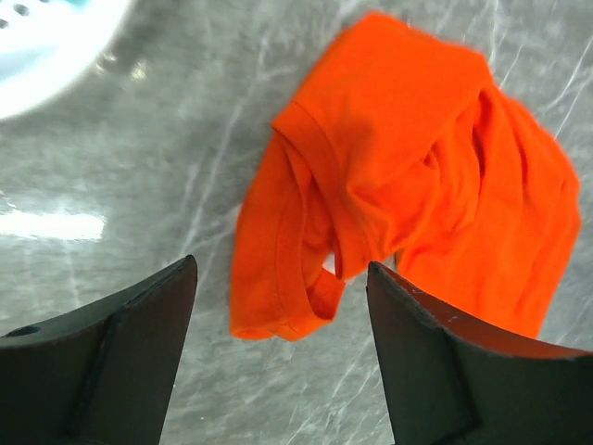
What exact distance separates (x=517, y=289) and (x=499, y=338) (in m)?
0.362

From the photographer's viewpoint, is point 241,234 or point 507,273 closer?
point 241,234

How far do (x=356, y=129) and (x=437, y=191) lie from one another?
0.073m

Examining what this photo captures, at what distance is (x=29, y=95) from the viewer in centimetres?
19.9

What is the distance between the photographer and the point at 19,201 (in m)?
0.213

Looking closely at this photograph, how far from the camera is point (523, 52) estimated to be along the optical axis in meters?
0.317

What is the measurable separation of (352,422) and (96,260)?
0.298 m

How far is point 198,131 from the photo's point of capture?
9.38 inches

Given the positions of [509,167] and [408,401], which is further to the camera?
[509,167]

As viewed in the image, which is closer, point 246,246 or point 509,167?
point 246,246

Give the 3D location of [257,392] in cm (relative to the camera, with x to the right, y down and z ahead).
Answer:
(-3.4, 14.8, 31.8)

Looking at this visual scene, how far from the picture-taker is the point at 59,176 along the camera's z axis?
217mm

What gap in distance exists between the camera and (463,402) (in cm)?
6.5

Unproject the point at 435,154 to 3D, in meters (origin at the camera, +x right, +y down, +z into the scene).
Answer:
(0.094, -0.047, 0.243)

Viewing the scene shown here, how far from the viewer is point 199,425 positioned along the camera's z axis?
0.306 meters

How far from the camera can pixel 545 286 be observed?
410mm

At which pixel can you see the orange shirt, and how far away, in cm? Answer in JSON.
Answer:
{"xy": [283, 269], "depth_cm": 25.0}

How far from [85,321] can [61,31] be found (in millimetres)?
187
